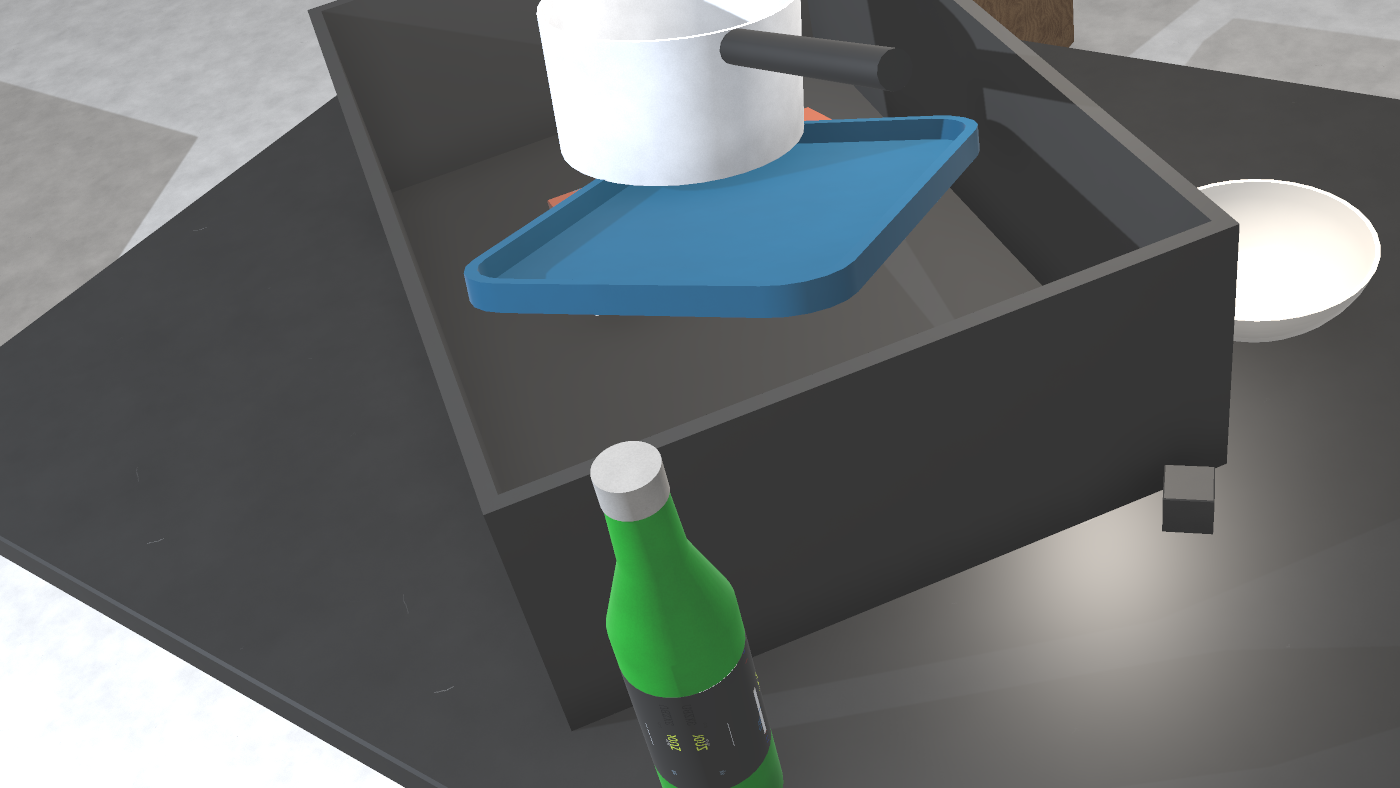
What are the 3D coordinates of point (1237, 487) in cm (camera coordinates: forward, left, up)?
(85.9, -30.2, -5.3)

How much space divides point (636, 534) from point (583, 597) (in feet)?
0.468

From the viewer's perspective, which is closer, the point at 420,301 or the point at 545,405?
the point at 420,301

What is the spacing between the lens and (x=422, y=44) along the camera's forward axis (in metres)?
1.194

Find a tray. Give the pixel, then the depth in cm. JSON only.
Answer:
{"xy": [734, 230], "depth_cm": 88.4}

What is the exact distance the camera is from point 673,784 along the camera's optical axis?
2.408 feet

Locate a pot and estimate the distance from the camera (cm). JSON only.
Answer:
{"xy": [690, 84], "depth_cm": 92.5}

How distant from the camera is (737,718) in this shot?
0.702m

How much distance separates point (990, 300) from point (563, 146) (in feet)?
0.986

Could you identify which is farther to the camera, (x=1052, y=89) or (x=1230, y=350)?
(x=1052, y=89)

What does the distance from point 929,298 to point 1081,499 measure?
8.87 inches

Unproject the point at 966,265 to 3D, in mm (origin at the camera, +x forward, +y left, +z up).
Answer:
(1047, -183, 88)

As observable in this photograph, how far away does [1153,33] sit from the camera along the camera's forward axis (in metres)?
2.562

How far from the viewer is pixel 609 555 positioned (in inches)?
29.61

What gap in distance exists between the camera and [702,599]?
0.661 metres

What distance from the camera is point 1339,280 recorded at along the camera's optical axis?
94.5 centimetres

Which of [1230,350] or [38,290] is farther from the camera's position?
[38,290]

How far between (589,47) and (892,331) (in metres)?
0.271

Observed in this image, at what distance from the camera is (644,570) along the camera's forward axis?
0.645 m
